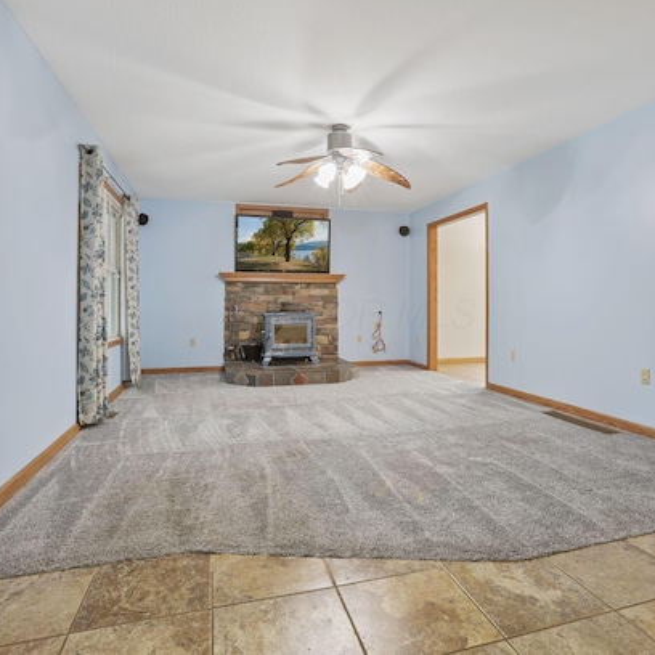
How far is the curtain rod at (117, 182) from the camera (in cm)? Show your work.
Opposite edges: (103, 163), (129, 195)
Real size ≈ 39.1 cm
Size in the image = √((129 − 103)² + (195 − 163)²) = 41 px
Focal length ≈ 490 px
Depth = focal length × real size ÷ size in the image = 490 × 39.1 ÷ 41 = 467.3 cm
